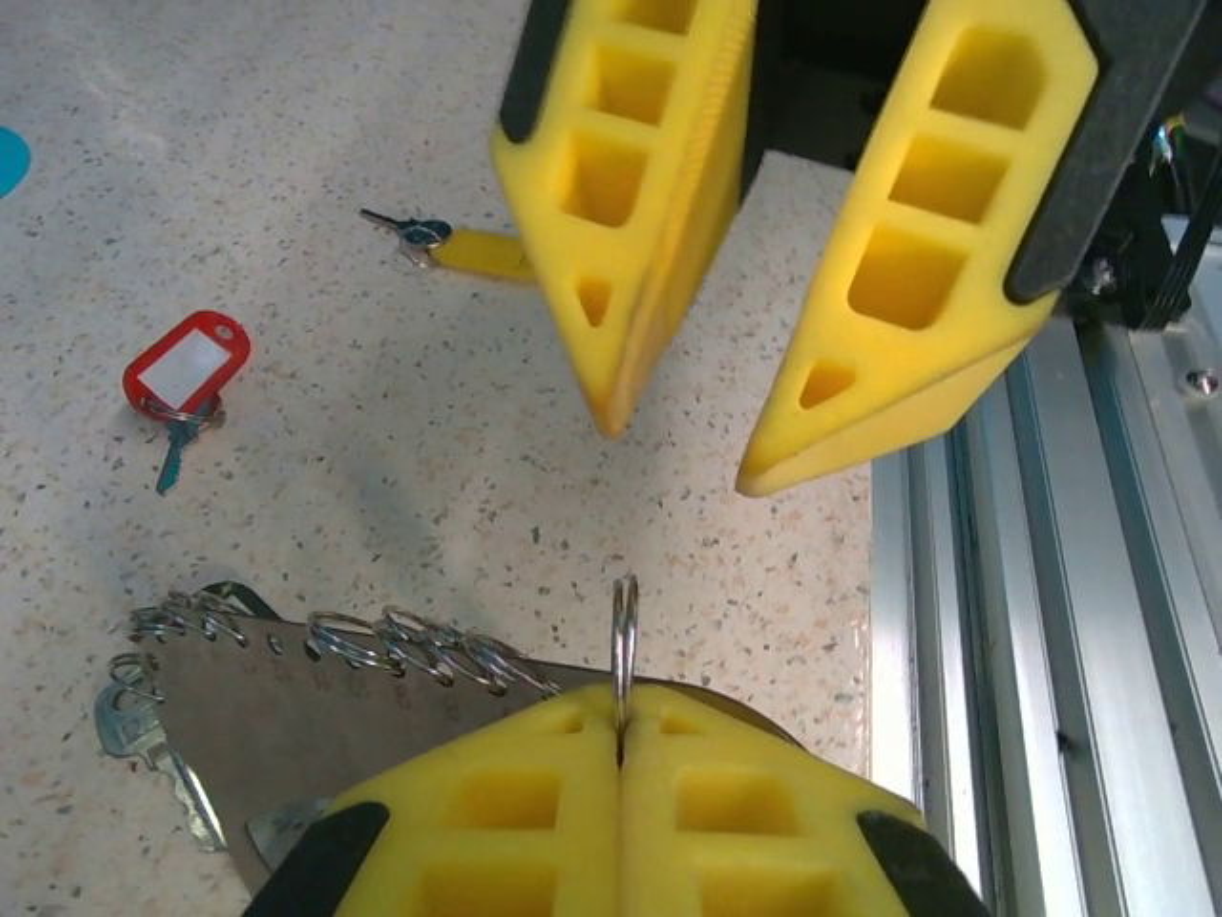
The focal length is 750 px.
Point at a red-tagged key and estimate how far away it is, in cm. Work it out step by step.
Pixel: (180, 373)
Endpoints: (161, 340), (215, 394)
Size in pixels = √((215 - 161)² + (394 - 340)²) = 76 px
Real size ≈ 2.2 cm
Depth = focal length × real size / size in pixels = 750 × 2.2 / 76 = 21.7 cm
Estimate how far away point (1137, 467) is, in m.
0.238
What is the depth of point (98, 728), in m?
0.181
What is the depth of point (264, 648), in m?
0.136
